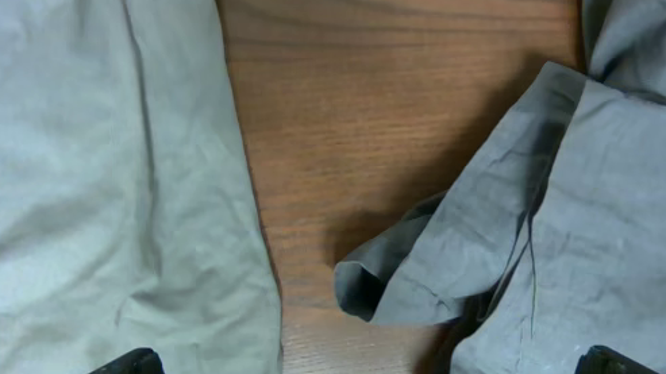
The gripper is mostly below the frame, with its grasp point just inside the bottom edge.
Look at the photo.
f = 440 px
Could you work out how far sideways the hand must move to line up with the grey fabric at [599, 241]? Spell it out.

right: one hundred fifty-one millimetres

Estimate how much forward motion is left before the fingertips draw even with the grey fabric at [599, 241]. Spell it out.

one hundred eighty-four millimetres

